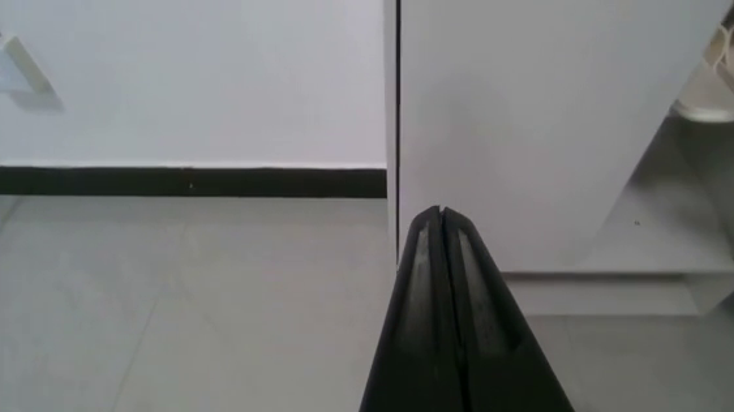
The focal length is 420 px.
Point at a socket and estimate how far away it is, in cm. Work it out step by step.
Position in the image: (18, 76)
Endpoints: (20, 42), (20, 91)
Size in pixels = 91 - 42 = 49 px
Real size: about 6.0 cm
Distance from the camera = focal length * real size / size in pixels = 420 * 6.0 / 49 = 51.4 cm
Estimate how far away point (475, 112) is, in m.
0.324
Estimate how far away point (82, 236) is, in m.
0.643
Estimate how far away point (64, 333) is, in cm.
55.7
